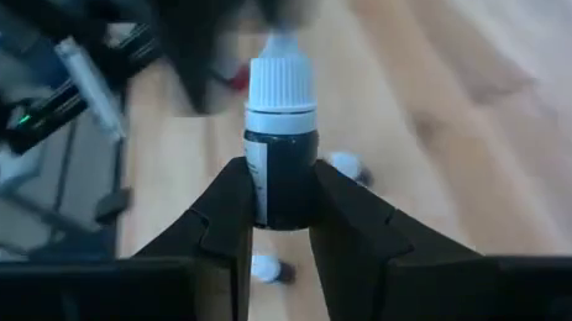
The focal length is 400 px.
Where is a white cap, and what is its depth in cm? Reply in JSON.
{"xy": [281, 70], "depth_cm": 9.4}
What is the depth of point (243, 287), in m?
0.08
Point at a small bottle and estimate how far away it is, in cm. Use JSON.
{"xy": [281, 133], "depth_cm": 9.3}
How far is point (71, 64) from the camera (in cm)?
53.6
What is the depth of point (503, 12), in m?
0.30
